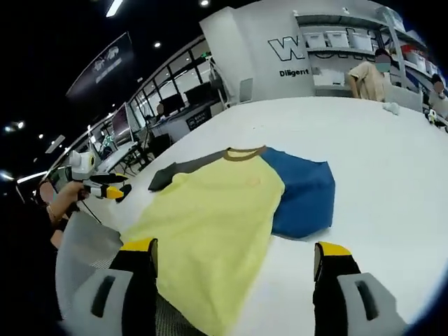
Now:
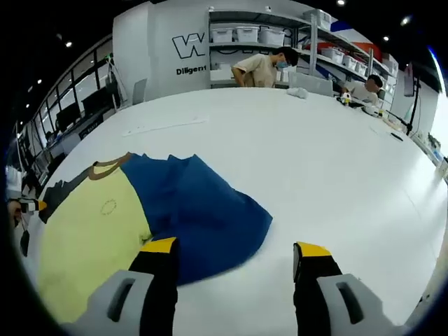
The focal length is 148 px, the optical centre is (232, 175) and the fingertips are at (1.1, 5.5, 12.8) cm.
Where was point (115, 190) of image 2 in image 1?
[257, 171]
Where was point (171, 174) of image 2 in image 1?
[306, 170]
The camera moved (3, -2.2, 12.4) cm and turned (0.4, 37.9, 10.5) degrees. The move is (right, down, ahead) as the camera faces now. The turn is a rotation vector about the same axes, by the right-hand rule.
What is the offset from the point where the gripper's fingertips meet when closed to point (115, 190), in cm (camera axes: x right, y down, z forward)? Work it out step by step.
Same point in image 1: (257, 171)
Lens distortion: too large to triangulate
Depth by eye ≈ 18.9 cm
Right of the camera ≈ -19.6 cm
Down from the camera ≈ 2.6 cm
Offset = (right, down, depth) - fingertips = (-19.6, 2.6, 18.9) - (1.1, 5.5, 12.8) = (-20.7, -2.9, 6.1) cm
Between the fingers? no
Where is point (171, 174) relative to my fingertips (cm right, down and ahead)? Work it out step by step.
Same point in image 1: (306, 170)
Lens distortion: too large to triangulate
Depth by eye ≈ 21.0 cm
Right of the camera ≈ -9.1 cm
Down from the camera ≈ -0.1 cm
Offset = (right, down, depth) - fingertips = (-9.1, -0.1, 21.0) - (1.1, 5.5, 12.8) = (-10.2, -5.6, 8.2) cm
Between the fingers? no
